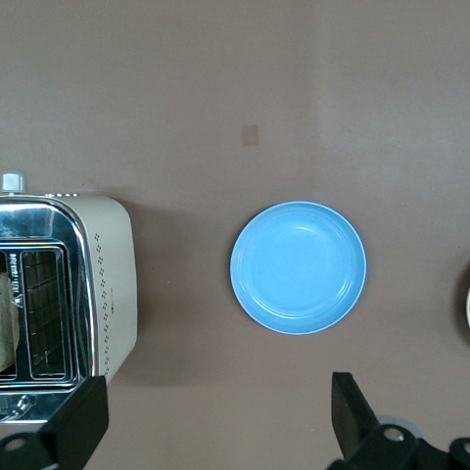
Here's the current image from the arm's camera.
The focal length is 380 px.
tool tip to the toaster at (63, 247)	288 mm
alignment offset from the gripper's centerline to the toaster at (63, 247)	left 177 mm, up 35 mm
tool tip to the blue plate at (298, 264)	415 mm
